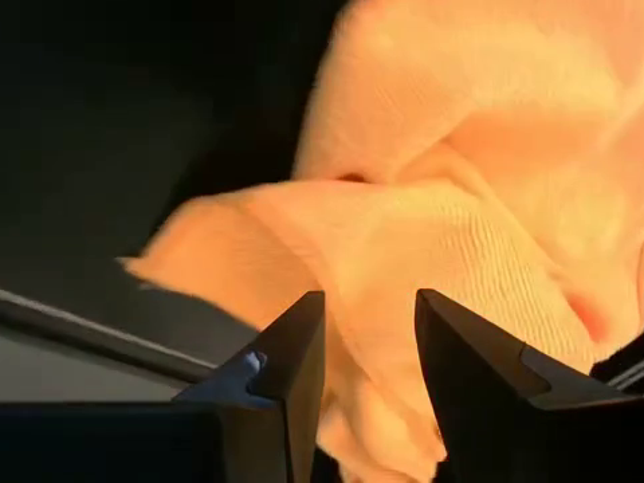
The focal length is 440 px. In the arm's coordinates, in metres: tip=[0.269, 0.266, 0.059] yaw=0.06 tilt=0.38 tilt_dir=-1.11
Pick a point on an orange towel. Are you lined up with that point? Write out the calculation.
Orange towel: at (505, 109)
Where the gripper would land: (356, 225)
Offset right in the image ≈ 0.047 m
Offset up in the image ≈ 0.030 m
Image right, in the arm's axes = (cos(yaw), sin(yaw)) = (cos(0.06), sin(0.06)) = (0.998, 0.060)
Image up, in the arm's axes = (-sin(yaw), cos(yaw)) = (-0.060, 0.998)
Move = offset right × image right + offset up × image up = 0.047 × (0.998, 0.060) + 0.030 × (-0.060, 0.998) = (0.045, 0.033) m
Target = tip + move = (0.269, 0.266) + (0.045, 0.033) = (0.314, 0.299) m
Distance to move = √(0.045² + 0.033²) = 0.056 m
Lined up (within 0.02 m)? 0.056 ≥ 0.02, so no
